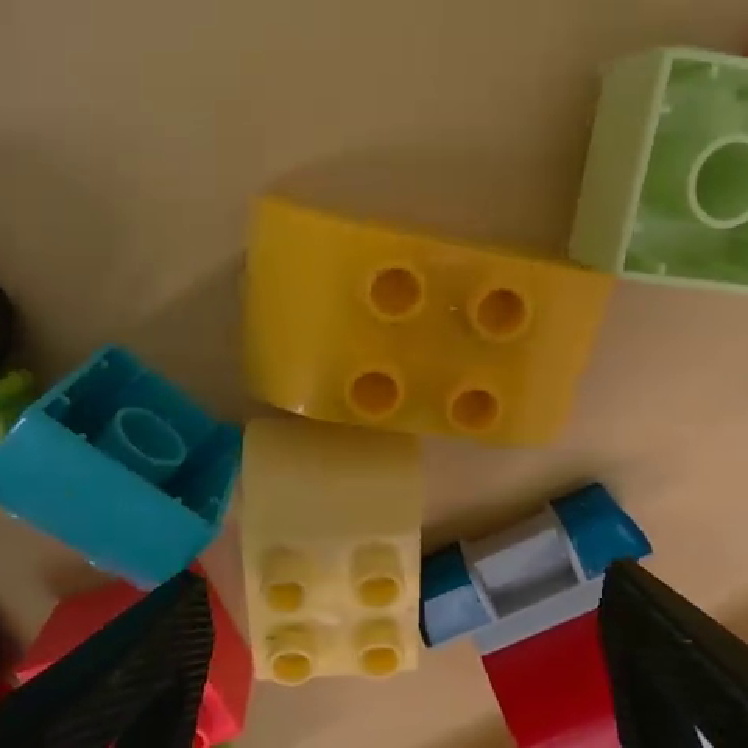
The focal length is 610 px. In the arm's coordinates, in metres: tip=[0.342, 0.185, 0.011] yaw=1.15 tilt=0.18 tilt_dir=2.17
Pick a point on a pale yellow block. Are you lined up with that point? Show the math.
Pale yellow block: at (331, 546)
Where the gripper would land: (397, 547)
Error right in the picture ~ -0.012 m
Error up in the picture ~ 0.000 m
Picture right, in the arm's axes = (cos(yaw), sin(yaw)) = (cos(1.15), sin(1.15)) = (0.408, 0.913)
Picture up, in the arm's axes = (-sin(yaw), cos(yaw)) = (-0.913, 0.408)
Move = error right * picture right + error up * picture up = -0.012 * (0.408, 0.913) + 0.000 * (-0.913, 0.408) = (-0.005, -0.011) m
Goal = tip + move = (0.342, 0.185) + (-0.005, -0.011) = (0.337, 0.174) m
Length of the move = sqrt((-0.005)**2 + (-0.011)**2) = 0.012 m
Lined up (within 0.02 m)? 0.012 < 0.02, so yes
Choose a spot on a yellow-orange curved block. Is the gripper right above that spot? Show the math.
Yellow-orange curved block: at (421, 324)
Where the gripper would land: (397, 547)
Error right in the picture ~ 0.004 m
Error up in the picture ~ 0.041 m
Picture right, in the arm's axes = (cos(yaw), sin(yaw)) = (cos(1.15), sin(1.15)) = (0.408, 0.913)
Picture up, in the arm's axes = (-sin(yaw), cos(yaw)) = (-0.913, 0.408)
Move = error right * picture right + error up * picture up = 0.004 * (0.408, 0.913) + 0.041 * (-0.913, 0.408) = (-0.036, 0.020) m
Goal = tip + move = (0.342, 0.185) + (-0.036, 0.020) = (0.306, 0.205) m
Length of the move = sqrt((-0.036)**2 + 0.020**2) = 0.041 m
Lined up (within 0.02 m)? 0.041 >= 0.02, so no
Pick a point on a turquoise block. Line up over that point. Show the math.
Turquoise block: at (125, 460)
Where the gripper would land: (397, 547)
Error right in the picture ~ -0.043 m
Error up in the picture ~ 0.021 m
Picture right, in the arm's axes = (cos(yaw), sin(yaw)) = (cos(1.15), sin(1.15)) = (0.408, 0.913)
Picture up, in the arm's axes = (-sin(yaw), cos(yaw)) = (-0.913, 0.408)
Move = error right * picture right + error up * picture up = -0.043 * (0.408, 0.913) + 0.021 * (-0.913, 0.408) = (-0.037, -0.031) m
Goal = tip + move = (0.342, 0.185) + (-0.037, -0.031) = (0.305, 0.154) m
Length of the move = sqrt((-0.037)**2 + (-0.031)**2) = 0.048 m
Lined up before the move (within 0.02 m)? 0.048 >= 0.02, so no
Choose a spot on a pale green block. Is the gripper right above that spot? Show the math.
Pale green block: at (733, 175)
Where the gripper would land: (397, 547)
Error right in the picture ~ 0.052 m
Error up in the picture ~ 0.064 m
Picture right, in the arm's axes = (cos(yaw), sin(yaw)) = (cos(1.15), sin(1.15)) = (0.408, 0.913)
Picture up, in the arm's axes = (-sin(yaw), cos(yaw)) = (-0.913, 0.408)
Move = error right * picture right + error up * picture up = 0.052 * (0.408, 0.913) + 0.064 * (-0.913, 0.408) = (-0.037, 0.074) m
Goal = tip + move = (0.342, 0.185) + (-0.037, 0.074) = (0.305, 0.259) m
Length of the move = sqrt((-0.037)**2 + 0.074**2) = 0.083 m
Lined up (within 0.02 m)? 0.083 >= 0.02, so no
